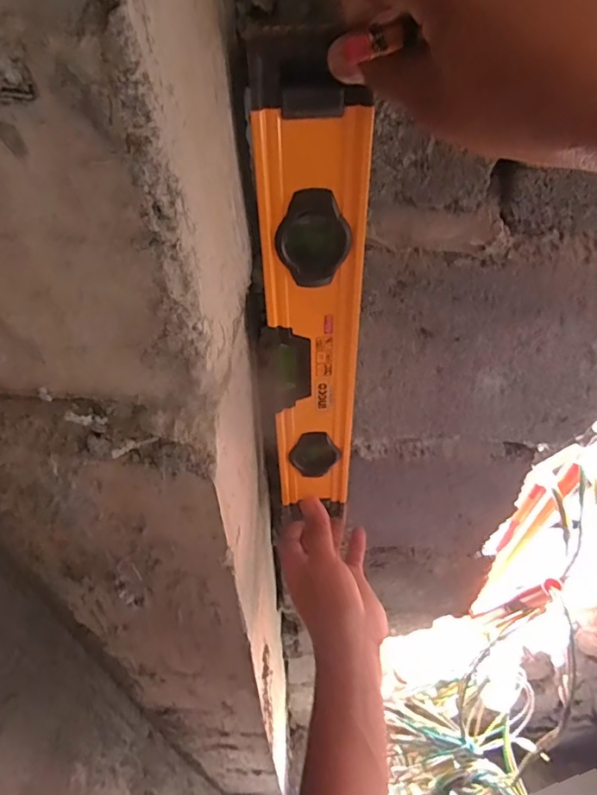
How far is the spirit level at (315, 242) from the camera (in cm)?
36.3
